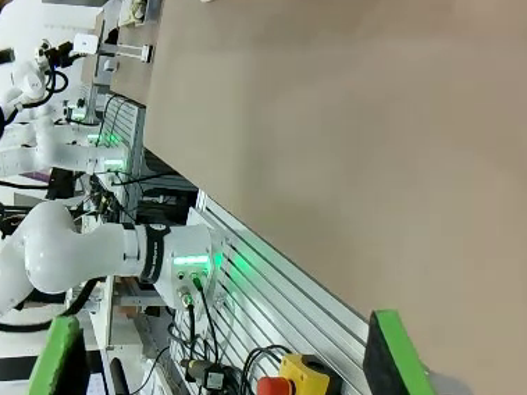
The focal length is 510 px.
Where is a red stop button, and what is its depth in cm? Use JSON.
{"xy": [288, 387], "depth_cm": 64.8}
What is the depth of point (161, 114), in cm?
105.6
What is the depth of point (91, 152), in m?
2.147
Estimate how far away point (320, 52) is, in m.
0.507
